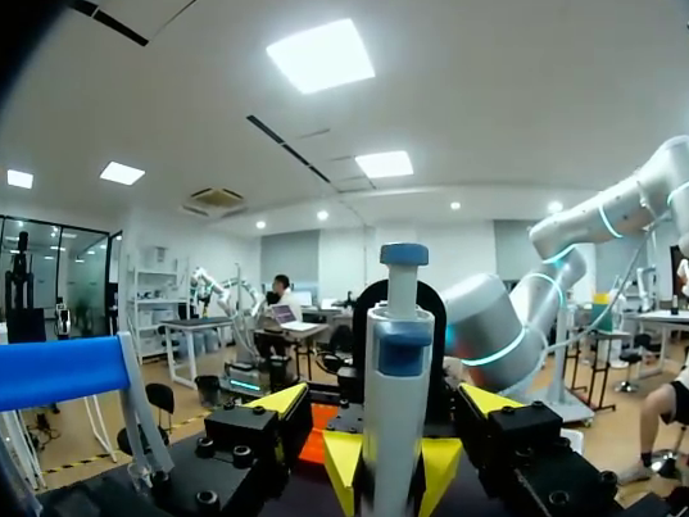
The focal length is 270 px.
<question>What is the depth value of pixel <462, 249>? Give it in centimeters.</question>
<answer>About 495.4 centimeters.</answer>
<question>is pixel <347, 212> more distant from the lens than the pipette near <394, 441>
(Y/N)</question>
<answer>Y.</answer>
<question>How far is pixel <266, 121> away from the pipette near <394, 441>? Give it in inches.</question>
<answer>Around 104.3 inches.</answer>
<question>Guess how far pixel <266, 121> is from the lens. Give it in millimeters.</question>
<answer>Depth: 2233 millimeters.</answer>
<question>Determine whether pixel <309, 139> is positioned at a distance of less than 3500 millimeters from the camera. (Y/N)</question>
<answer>Y.</answer>
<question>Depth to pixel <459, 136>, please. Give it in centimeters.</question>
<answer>Maybe 240.2 centimeters.</answer>
